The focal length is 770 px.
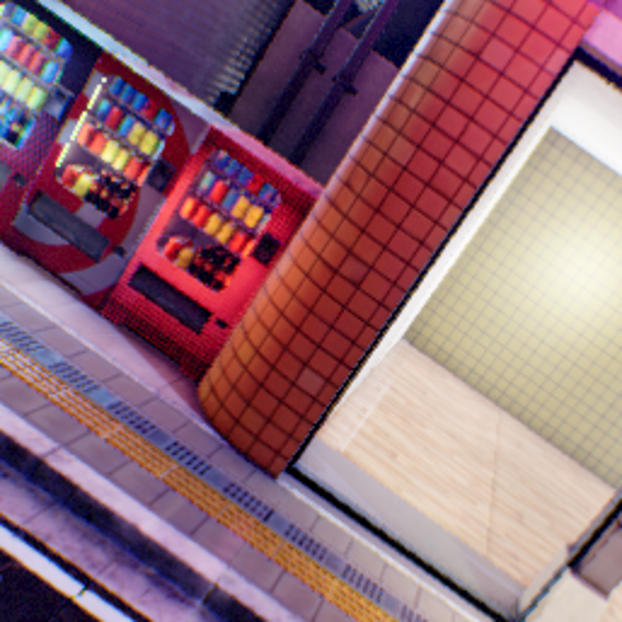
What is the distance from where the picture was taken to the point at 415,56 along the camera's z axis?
631 cm

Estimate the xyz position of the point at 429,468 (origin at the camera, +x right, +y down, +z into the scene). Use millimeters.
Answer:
(1421, 1864, 8912)

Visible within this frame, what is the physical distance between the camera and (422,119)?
599cm

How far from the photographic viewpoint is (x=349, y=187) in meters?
6.36

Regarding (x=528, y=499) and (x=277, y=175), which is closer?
(x=277, y=175)

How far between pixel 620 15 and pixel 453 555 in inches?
193

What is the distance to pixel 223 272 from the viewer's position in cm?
729

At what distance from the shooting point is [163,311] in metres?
7.38

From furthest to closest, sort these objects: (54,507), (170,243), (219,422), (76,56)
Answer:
(170,243) → (76,56) → (219,422) → (54,507)

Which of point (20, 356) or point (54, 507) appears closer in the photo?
point (54, 507)

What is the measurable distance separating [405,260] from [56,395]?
2.80 metres

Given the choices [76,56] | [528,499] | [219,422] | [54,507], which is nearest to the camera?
[54,507]

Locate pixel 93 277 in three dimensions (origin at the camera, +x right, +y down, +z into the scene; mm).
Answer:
(-1968, -290, 7506)

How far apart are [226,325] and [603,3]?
411cm

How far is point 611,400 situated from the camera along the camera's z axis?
42.5ft

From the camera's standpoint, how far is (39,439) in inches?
211

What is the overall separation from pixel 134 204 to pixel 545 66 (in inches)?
149

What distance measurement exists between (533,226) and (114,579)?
10.0 metres

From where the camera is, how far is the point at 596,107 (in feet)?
27.8

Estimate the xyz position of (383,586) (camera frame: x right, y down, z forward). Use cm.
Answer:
(60, 221, 605)

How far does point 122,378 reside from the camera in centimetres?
673

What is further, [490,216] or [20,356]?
[490,216]

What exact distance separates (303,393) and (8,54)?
4198 millimetres
